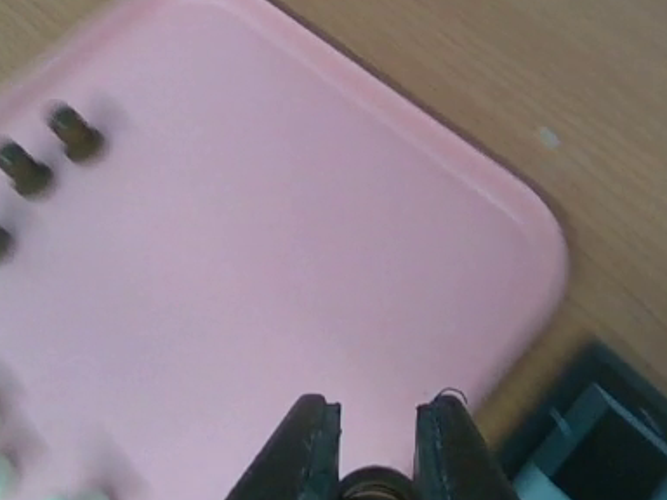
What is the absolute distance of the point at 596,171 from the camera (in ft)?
0.852

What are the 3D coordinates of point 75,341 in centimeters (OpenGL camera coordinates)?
(-9.2, -3.2, -25.2)

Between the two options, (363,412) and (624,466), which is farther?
(363,412)

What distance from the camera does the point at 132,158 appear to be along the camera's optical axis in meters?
0.277

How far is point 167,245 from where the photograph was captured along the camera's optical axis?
0.262 meters

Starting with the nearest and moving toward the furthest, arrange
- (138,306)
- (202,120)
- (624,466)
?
(624,466) → (138,306) → (202,120)

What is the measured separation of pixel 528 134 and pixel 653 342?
9.2 cm

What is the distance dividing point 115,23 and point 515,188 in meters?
0.185

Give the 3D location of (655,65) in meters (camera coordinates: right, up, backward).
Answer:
(0.137, 0.078, -0.275)

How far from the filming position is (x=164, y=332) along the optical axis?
250 mm

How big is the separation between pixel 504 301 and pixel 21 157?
0.603ft

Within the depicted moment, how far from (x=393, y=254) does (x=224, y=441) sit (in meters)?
0.087

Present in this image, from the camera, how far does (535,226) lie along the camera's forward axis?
247mm

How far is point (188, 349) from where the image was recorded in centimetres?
24.7

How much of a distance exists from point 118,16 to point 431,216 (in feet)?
0.532

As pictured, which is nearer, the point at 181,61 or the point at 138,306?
the point at 138,306

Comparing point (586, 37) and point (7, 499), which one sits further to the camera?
point (586, 37)

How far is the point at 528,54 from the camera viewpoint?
28.2cm

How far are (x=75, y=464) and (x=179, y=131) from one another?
0.425ft

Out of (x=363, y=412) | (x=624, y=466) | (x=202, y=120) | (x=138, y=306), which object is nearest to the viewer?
(x=624, y=466)

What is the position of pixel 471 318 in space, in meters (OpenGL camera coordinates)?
(0.049, -0.024, -0.240)

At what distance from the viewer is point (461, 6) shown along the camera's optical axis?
29.5 cm

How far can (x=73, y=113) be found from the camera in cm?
25.9
